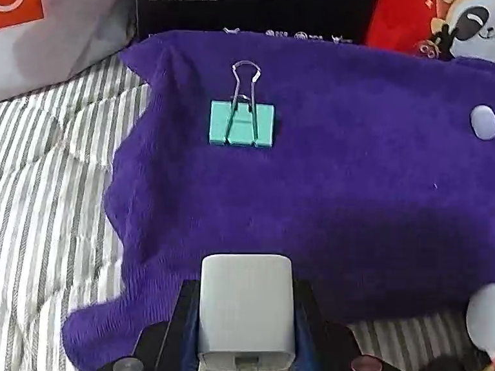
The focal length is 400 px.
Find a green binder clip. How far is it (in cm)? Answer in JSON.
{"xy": [242, 122], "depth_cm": 25.6}
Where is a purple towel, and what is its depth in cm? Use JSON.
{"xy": [378, 189], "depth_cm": 24.9}
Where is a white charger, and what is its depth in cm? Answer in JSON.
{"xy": [245, 332], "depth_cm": 9.7}
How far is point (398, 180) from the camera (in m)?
0.26
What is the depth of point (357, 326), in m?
0.19
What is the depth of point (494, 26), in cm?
31.2
